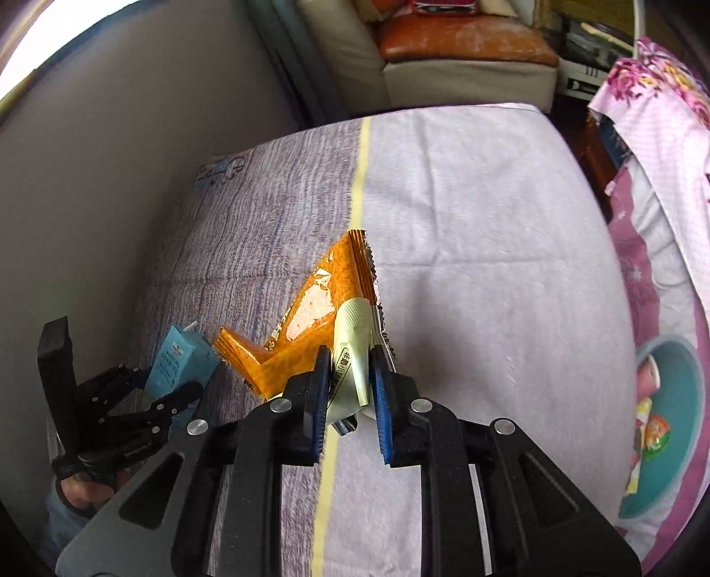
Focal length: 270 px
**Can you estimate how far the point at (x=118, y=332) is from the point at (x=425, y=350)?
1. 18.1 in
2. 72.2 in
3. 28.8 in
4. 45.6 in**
1. 18.1 in

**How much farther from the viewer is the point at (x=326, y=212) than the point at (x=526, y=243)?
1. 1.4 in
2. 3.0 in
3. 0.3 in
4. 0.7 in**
2. 3.0 in

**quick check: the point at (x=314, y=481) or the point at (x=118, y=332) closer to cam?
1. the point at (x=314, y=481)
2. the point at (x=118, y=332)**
1. the point at (x=314, y=481)

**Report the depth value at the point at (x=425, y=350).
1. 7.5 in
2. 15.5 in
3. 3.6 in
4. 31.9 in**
1. 7.5 in

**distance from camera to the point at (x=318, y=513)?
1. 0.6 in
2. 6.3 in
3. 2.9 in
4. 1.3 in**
2. 6.3 in

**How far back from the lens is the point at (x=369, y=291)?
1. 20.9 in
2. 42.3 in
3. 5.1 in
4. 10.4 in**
3. 5.1 in

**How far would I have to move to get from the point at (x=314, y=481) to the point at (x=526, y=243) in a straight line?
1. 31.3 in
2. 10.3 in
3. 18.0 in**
2. 10.3 in

